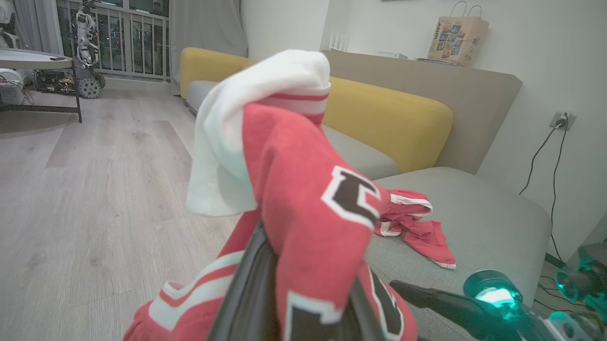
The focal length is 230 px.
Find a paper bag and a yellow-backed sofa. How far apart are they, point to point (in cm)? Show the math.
Paper bag: at (458, 32), depth ≈ 140.1 cm
Yellow-backed sofa: at (379, 114), depth ≈ 136.6 cm
Gap in the image plane ≈ 73.6 cm
Depth gap = 140.1 - 136.6 = 3.5 cm
Total distance = √(gap in the image plane² + depth gap²) = √(73.6² + 3.5²) = 73.7 cm
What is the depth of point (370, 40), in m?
2.082
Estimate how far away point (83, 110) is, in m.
1.916
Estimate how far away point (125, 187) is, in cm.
108.7
